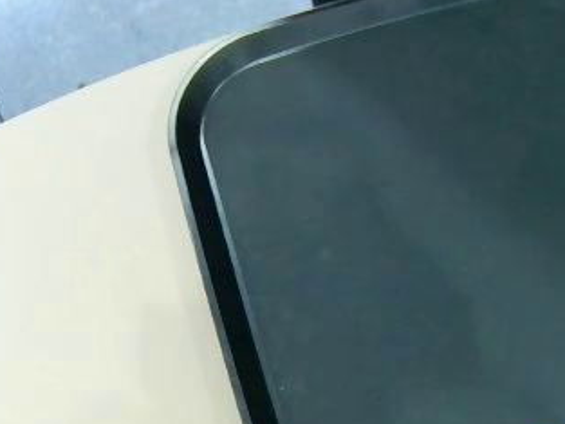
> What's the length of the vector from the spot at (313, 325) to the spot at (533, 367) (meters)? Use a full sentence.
Going straight from the spot at (313, 325) to the spot at (533, 367) covers 0.106m.
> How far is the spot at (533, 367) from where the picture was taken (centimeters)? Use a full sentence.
Looking through the camera, the spot at (533, 367) is about 28.0cm away.
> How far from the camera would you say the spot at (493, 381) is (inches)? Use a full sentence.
The camera sees the spot at (493, 381) at a depth of 11.1in.
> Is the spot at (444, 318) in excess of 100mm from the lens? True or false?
True.
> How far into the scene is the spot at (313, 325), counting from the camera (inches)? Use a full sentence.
The spot at (313, 325) is at a depth of 11.9in.
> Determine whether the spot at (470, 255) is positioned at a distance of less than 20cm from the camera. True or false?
False.
